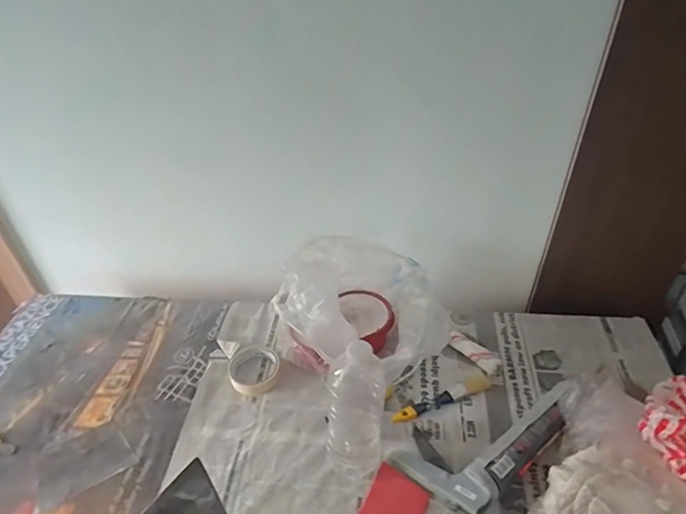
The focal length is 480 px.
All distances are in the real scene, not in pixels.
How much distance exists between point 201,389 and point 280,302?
20.8 centimetres

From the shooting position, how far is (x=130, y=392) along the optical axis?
0.840 metres

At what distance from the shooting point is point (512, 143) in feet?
2.883

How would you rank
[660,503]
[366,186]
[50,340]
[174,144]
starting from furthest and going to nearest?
[366,186] → [174,144] → [50,340] → [660,503]

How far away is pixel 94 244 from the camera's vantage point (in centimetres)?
114.7

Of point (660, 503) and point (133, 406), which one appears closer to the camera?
point (660, 503)

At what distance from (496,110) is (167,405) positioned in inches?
29.45

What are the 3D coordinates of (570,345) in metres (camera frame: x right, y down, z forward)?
(0.419, 0.162, 0.889)

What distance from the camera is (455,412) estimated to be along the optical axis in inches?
30.87

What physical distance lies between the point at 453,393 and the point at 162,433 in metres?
0.481

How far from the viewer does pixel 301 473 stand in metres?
0.717

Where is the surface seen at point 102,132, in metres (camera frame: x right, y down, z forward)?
(-0.511, -0.265, 1.030)

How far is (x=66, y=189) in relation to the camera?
107.3 centimetres

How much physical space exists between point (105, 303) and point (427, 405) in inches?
27.60

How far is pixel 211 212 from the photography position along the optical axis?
3.807 feet

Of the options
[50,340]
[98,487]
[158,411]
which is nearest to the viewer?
[98,487]

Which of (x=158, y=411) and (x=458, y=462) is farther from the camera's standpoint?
(x=158, y=411)

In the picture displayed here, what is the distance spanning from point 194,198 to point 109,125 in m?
0.226

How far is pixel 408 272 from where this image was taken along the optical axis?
0.820m

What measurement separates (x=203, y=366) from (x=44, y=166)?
0.571 m

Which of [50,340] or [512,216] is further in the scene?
[512,216]

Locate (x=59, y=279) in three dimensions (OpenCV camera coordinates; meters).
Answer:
(-0.677, 0.054, 1.155)

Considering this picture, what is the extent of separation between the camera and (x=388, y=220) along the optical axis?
48.91 inches
